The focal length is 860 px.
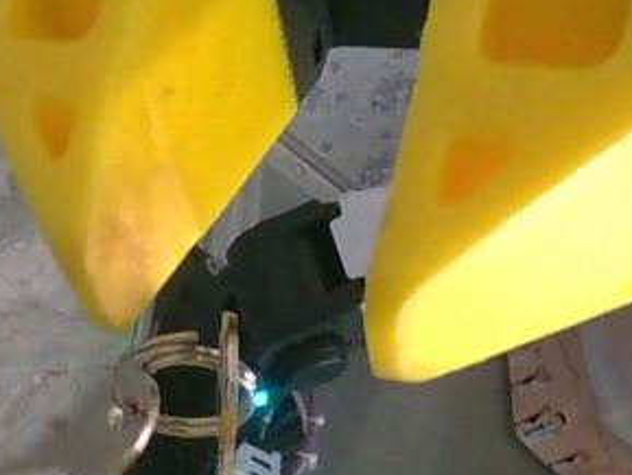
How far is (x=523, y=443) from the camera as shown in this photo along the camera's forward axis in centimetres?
83.2

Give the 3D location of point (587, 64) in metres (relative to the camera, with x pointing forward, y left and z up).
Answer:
(0.077, -0.023, 0.015)

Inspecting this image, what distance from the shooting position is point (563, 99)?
69 millimetres

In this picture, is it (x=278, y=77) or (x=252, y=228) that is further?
(x=252, y=228)

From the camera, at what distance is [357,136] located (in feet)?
2.654

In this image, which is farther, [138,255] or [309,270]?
[309,270]

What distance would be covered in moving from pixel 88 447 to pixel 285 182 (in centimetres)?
35.3

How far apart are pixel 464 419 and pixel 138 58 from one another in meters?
0.742

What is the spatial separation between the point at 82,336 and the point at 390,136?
405 millimetres

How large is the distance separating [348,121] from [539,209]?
736mm

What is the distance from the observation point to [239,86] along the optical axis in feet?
0.363

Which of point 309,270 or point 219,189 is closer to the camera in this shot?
point 219,189

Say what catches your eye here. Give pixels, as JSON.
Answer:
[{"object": "key ring", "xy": [134, 406]}]

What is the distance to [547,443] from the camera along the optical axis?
0.821 m

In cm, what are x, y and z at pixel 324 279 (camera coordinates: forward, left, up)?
(44.5, -0.3, -2.2)

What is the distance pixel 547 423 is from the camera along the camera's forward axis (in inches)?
32.01

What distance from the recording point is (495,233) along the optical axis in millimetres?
68

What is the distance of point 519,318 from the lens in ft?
0.257
